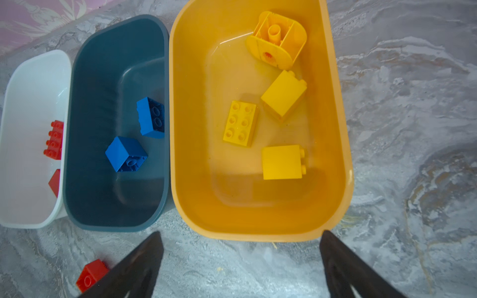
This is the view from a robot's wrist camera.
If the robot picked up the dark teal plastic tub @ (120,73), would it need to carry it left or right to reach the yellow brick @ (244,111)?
right
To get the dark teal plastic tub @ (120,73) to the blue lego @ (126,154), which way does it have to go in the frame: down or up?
down
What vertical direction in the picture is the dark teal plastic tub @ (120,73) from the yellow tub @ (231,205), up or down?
up
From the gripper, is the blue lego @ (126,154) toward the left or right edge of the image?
left
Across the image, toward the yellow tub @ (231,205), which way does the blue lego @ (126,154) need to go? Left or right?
right
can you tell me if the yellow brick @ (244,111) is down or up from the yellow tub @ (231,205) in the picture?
up
